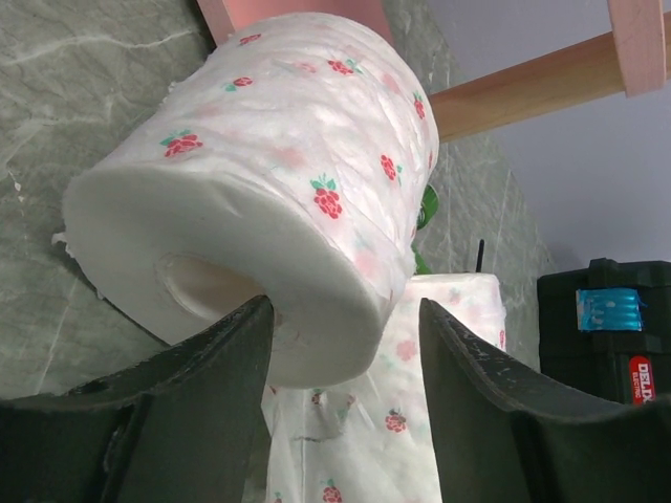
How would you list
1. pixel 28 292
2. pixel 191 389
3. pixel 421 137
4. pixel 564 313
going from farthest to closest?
pixel 564 313
pixel 421 137
pixel 28 292
pixel 191 389

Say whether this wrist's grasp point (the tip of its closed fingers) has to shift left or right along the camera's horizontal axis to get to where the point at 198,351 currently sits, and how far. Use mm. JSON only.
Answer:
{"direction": "left", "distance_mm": 32}

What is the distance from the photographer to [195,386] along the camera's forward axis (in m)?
0.082

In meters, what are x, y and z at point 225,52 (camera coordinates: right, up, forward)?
(-0.040, 0.073, 0.168)

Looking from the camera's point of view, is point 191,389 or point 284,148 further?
point 284,148

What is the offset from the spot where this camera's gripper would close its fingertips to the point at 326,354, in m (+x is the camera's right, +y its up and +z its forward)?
(-0.006, -0.017, 0.005)

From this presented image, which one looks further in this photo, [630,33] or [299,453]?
[299,453]

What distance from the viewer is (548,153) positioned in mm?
675

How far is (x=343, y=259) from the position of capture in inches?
4.82

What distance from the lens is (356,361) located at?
6.04 inches

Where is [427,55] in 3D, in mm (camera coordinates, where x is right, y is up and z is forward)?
(102, 217, 494)

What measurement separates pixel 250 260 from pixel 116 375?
0.169 ft

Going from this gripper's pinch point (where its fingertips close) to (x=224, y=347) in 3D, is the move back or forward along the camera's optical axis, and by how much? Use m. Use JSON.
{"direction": "back", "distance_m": 0.050}

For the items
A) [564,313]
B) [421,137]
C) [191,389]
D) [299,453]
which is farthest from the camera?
[564,313]

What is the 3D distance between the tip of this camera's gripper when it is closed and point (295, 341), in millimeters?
21

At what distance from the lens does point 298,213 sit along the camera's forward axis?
0.383 feet

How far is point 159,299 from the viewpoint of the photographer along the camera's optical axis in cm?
16.4

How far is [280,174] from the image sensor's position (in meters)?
0.120

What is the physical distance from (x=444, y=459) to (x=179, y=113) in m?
0.116

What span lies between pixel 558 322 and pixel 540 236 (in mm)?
202

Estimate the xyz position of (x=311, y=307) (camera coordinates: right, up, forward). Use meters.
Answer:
(-0.007, -0.017, 0.138)

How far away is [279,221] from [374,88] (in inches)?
2.95

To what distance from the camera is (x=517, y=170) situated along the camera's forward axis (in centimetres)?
71.9

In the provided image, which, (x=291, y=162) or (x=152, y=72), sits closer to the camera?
(x=291, y=162)

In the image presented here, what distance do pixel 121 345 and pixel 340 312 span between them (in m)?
0.099

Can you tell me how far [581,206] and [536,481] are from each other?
2.684 feet

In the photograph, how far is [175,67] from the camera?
22.4cm
